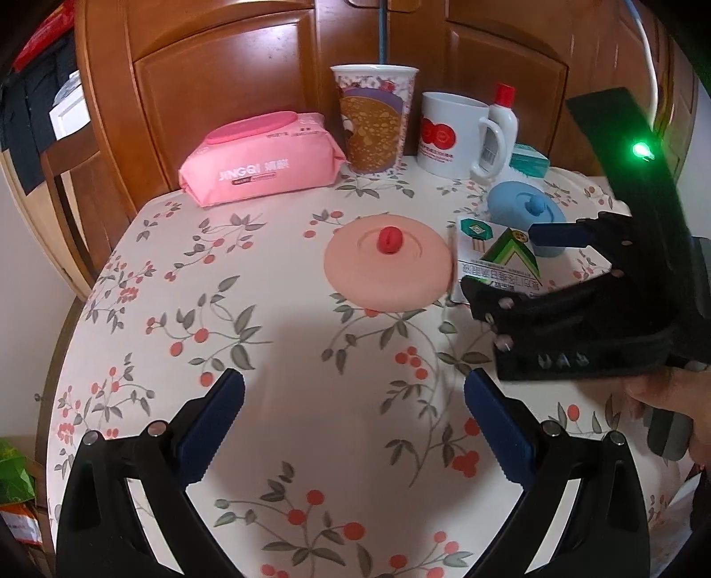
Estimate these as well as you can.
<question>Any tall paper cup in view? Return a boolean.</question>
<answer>True</answer>
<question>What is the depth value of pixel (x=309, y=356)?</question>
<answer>155 mm.</answer>
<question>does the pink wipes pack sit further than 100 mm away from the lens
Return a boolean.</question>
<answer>True</answer>
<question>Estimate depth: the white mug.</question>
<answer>245 mm.</answer>
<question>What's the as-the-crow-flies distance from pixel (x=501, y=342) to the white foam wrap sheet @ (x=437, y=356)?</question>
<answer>This photo doesn't show any white foam wrap sheet.</answer>
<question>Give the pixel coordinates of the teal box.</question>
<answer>(x=529, y=162)</answer>
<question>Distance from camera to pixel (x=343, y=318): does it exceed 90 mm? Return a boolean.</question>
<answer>True</answer>
